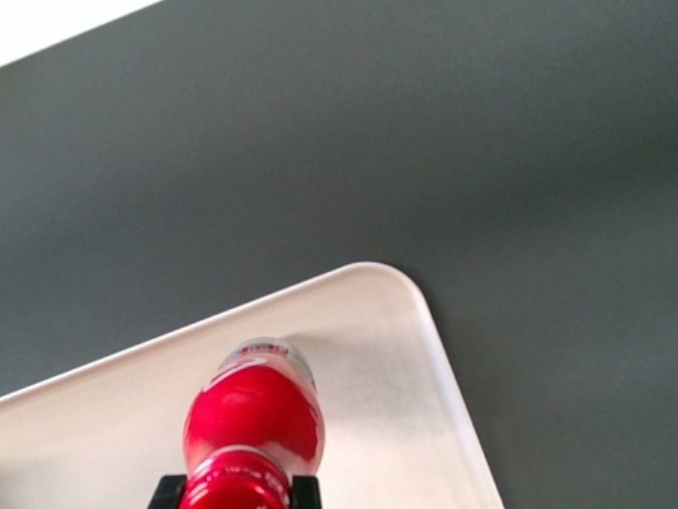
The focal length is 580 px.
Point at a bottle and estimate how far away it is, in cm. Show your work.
Position in the image: (249, 431)
Edges: (184, 457), (317, 464)
Size in the image = √((317 - 184)² + (464 - 457)²) = 133 px
Physical size ≈ 4.4 cm
Distance = focal length · physical size / size in the image = 580 · 4.4 / 133 = 19.2 cm
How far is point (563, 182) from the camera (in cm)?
32.5
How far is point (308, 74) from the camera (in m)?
0.34
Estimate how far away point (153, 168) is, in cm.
35.0
